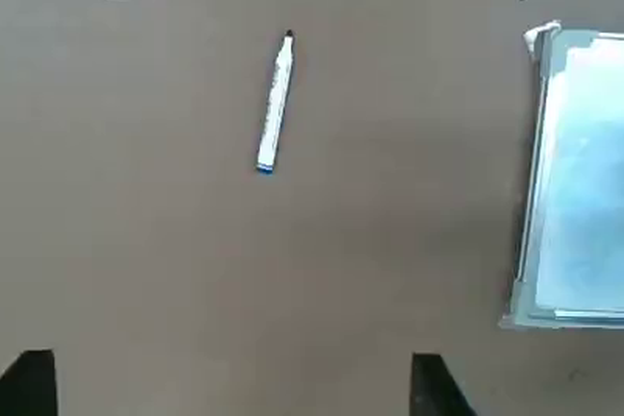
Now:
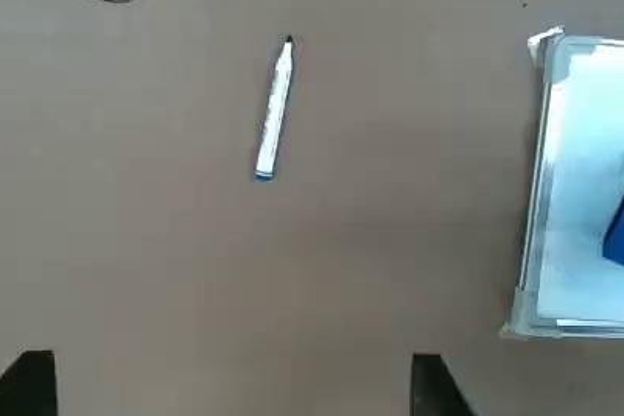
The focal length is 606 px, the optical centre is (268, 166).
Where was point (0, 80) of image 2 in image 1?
[5, 75]
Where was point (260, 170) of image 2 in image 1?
[261, 163]
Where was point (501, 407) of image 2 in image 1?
[501, 397]
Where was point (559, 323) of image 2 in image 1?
[558, 314]
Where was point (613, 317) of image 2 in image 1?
[611, 307]
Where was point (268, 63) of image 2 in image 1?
[268, 58]
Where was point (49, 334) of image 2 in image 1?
[53, 326]
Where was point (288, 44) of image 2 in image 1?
[288, 38]
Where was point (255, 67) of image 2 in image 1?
[256, 63]
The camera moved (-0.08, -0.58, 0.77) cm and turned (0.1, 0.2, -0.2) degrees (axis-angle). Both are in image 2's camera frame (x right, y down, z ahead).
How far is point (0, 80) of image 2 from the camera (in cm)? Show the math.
Same point in image 1: (5, 75)
Lens distortion: small
Without the rotation = (5, 75) rotated by (-0.1, -0.2, 0.2) degrees = (3, 75)
Parallax in y = 75 - 80 = -5 px, too small to triangulate
Estimated depth: about 56.7 cm
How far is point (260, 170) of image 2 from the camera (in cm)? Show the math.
Same point in image 1: (261, 163)
Lens distortion: small
Without the rotation = (261, 163) rotated by (-0.1, -0.2, 0.2) degrees = (259, 164)
Parallax in y = 164 - 170 = -6 px, too small to triangulate
Estimated depth: about 57.4 cm
